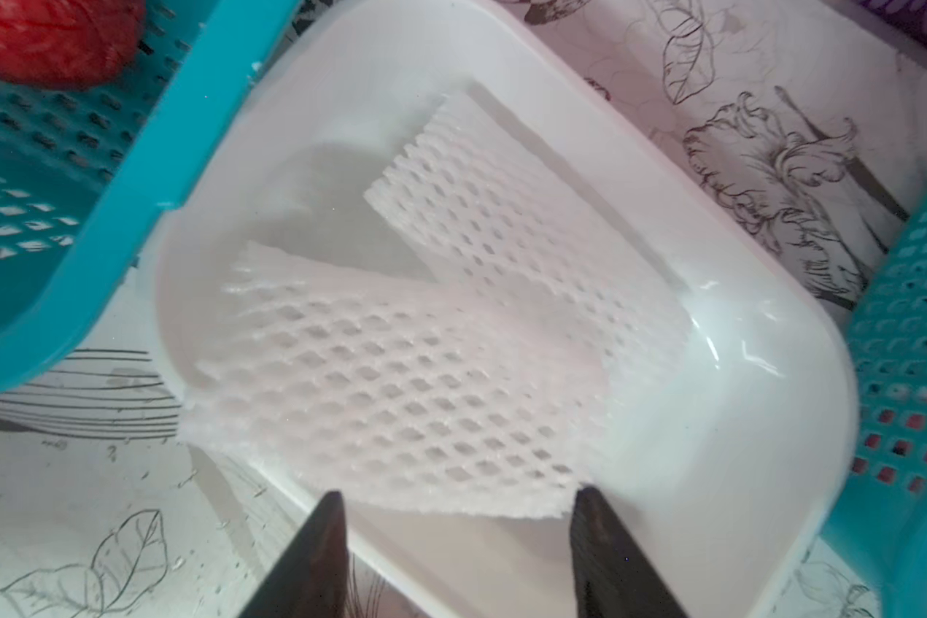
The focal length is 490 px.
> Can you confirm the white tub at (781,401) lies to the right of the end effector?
yes
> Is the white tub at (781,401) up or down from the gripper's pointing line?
down
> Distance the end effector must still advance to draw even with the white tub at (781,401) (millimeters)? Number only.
90
